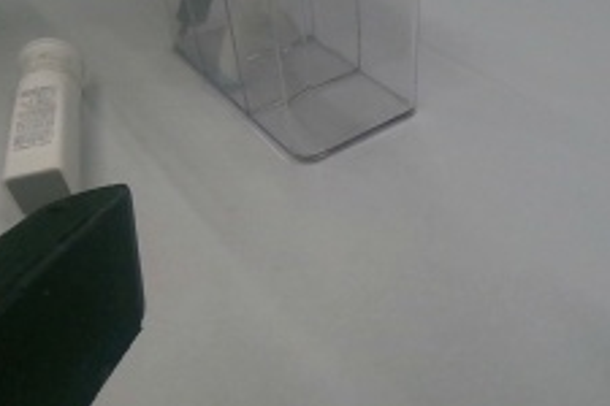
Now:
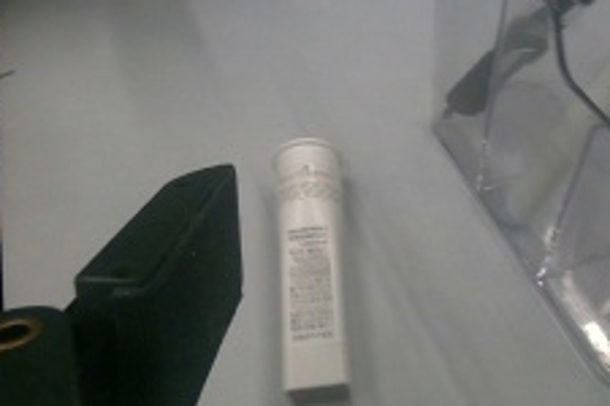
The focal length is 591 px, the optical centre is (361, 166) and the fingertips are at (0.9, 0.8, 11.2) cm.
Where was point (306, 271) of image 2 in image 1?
[33, 112]
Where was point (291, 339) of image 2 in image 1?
[13, 150]
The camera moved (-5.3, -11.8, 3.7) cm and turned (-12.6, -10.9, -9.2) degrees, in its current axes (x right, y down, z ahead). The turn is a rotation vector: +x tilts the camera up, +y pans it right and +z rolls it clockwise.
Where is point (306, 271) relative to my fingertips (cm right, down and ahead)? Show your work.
In image 1: (33, 112)
Lens distortion: small
Without the rotation = (33, 112) rotated by (12.6, 10.9, 9.2) degrees = (177, -56)
Parallax in y = -56 - 271 = -327 px
Pixels from centre = -56 - 166 = -222 px
Depth = (focal length · move down - pixels from centre · move ahead) / parallax = (591 · (-11.8) - (-222) · 3.7) / (-327) = (-6973.8 - (-821.4)) / (-327) = -6152.4 / (-327) = 18.8 cm
Right of the camera = (x - centre x) · depth / focal length = (306 - 361) · 18.8 / 591 = -1.7 cm
Down from the camera = (y - centre y) · depth / focal length = (271 - 166) · 18.8 / 591 = 3.3 cm
From the fingertips = (right, down, depth) - fingertips = (-1.7, 3.3, 18.8) - (0.9, 0.8, 11.2) = (-2.6, 2.5, 7.6) cm
Between the fingers? no
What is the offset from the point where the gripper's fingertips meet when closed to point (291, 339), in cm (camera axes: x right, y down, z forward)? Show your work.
In image 1: (13, 150)
Lens distortion: small
Without the rotation = (13, 150) rotated by (12.6, 10.9, 9.2) degrees = (157, -21)
Parallax in y = -21 - 339 = -360 px
Pixels from centre = -21 - 166 = -187 px
Depth = (focal length · move down - pixels from centre · move ahead) / parallax = (591 · (-11.8) - (-187) · 3.7) / (-360) = (-6973.8 - (-691.9)) / (-360) = -6281.9 / (-360) = 17.4 cm
Right of the camera = (x - centre x) · depth / focal length = (291 - 361) · 17.4 / 591 = -2.1 cm
Down from the camera = (y - centre y) · depth / focal length = (339 - 166) · 17.4 / 591 = 5.1 cm
From the fingertips = (right, down, depth) - fingertips = (-2.1, 5.1, 17.4) - (0.9, 0.8, 11.2) = (-3.0, 4.3, 6.2) cm
Between the fingers? no
